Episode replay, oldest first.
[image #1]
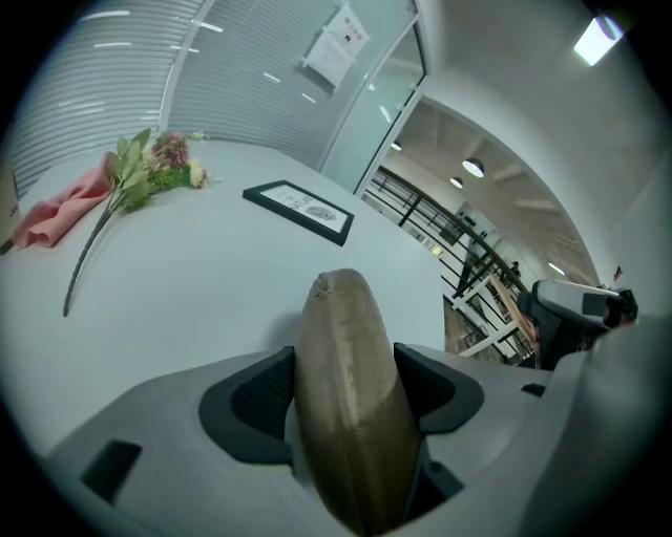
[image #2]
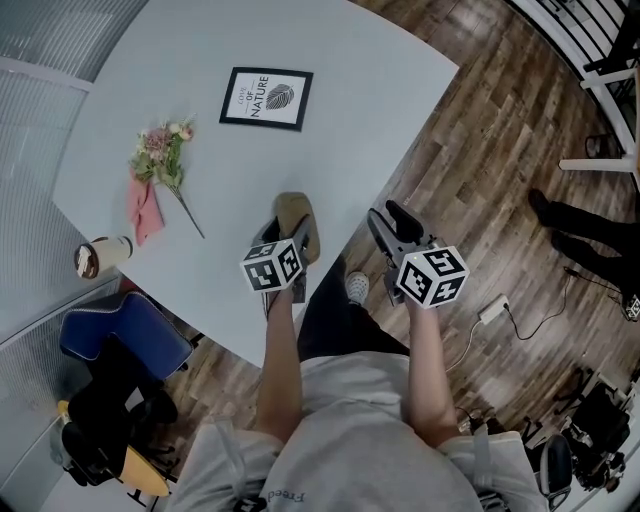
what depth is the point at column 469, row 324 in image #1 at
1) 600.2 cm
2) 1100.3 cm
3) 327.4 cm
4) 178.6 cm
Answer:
4
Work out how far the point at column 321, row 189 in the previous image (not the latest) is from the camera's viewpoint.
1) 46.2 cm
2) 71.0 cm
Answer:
1
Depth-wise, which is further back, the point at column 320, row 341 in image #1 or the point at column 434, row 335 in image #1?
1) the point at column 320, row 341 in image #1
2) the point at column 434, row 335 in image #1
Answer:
2
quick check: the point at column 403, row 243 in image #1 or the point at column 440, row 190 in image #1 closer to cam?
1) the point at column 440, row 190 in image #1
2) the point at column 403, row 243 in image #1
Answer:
2
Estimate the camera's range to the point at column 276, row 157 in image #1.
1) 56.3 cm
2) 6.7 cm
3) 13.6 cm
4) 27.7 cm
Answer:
1
